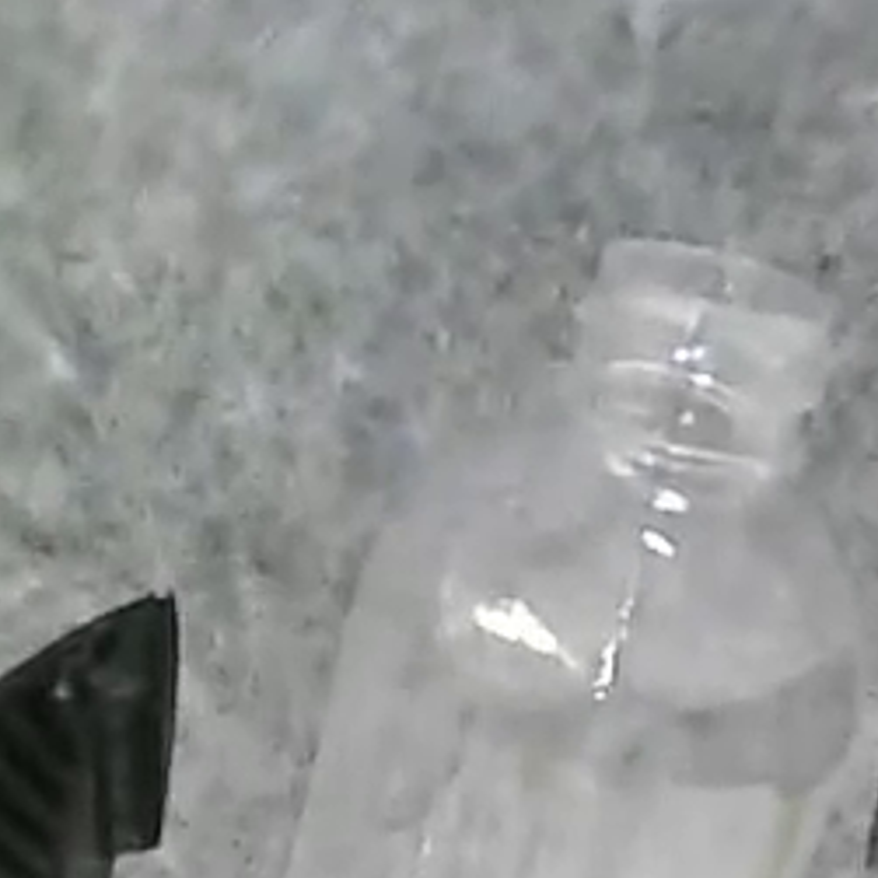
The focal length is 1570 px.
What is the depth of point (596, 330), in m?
0.15
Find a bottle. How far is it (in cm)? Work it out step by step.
Pixel: (596, 666)
Edge pixels: (329, 711), (810, 834)
Size in pixels = sqrt((810 - 329)^2 + (834 - 711)^2) = 496 px
Real size ≈ 5.4 cm
Distance from the camera = focal length * real size / size in pixels = 1570 * 5.4 / 496 = 17.1 cm
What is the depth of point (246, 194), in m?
0.14
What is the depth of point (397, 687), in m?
0.16
